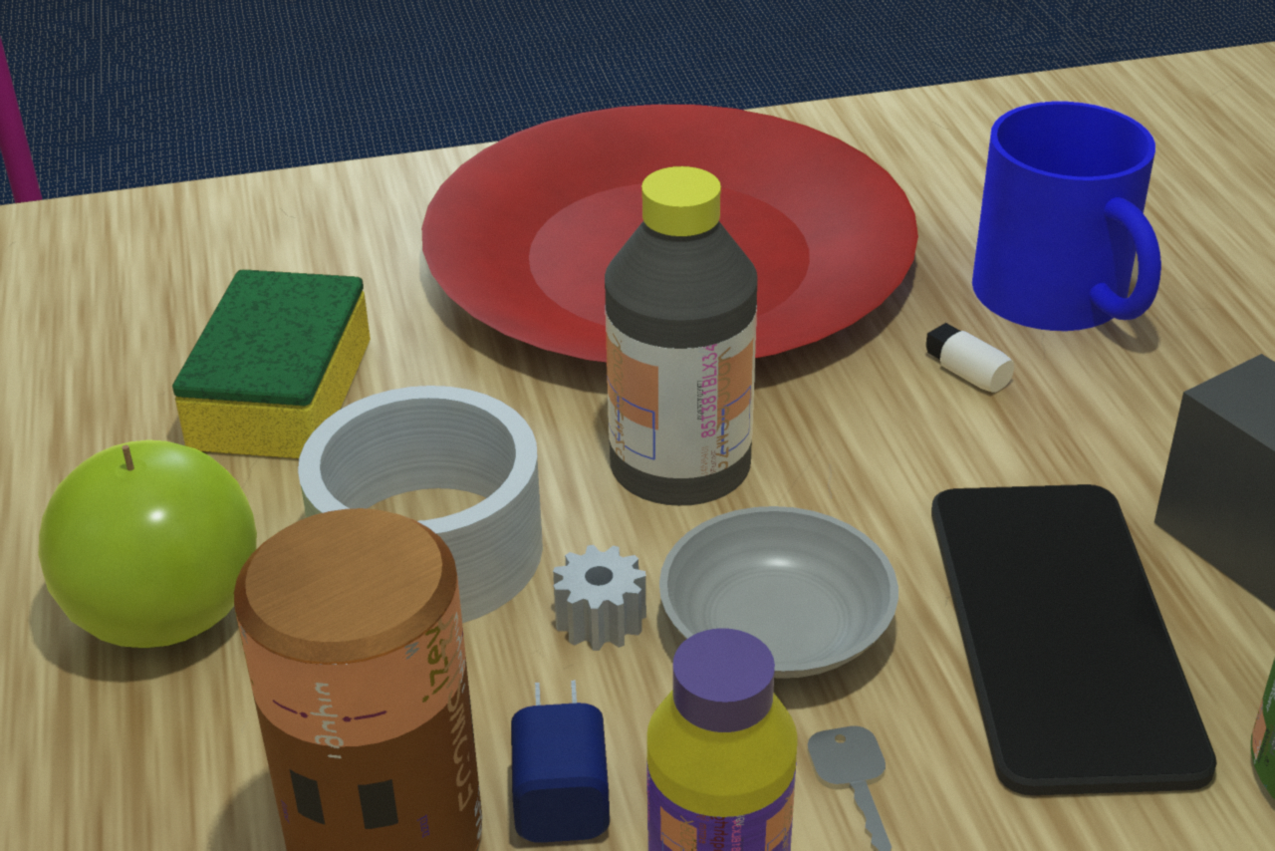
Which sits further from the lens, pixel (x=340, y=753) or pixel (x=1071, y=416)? pixel (x=1071, y=416)
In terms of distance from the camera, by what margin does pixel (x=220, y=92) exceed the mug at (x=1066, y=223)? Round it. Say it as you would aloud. one hundred seventy-two centimetres
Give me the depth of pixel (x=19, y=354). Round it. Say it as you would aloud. eighty-two centimetres
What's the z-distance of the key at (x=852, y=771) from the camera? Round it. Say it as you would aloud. sixty-one centimetres
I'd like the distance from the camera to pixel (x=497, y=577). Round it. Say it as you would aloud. sixty-seven centimetres
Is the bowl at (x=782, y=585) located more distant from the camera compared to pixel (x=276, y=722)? yes
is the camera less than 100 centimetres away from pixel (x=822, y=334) yes
